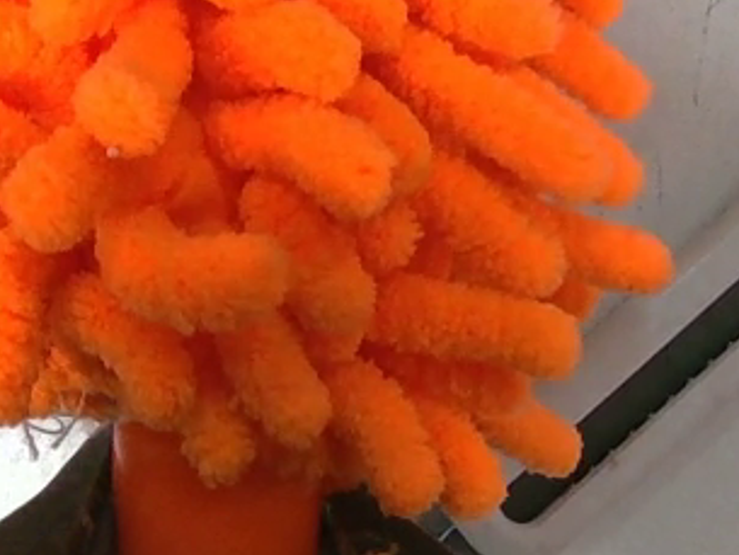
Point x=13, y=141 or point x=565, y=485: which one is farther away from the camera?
point x=565, y=485
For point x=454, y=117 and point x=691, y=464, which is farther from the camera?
point x=691, y=464
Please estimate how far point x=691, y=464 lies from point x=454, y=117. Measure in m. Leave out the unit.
0.133
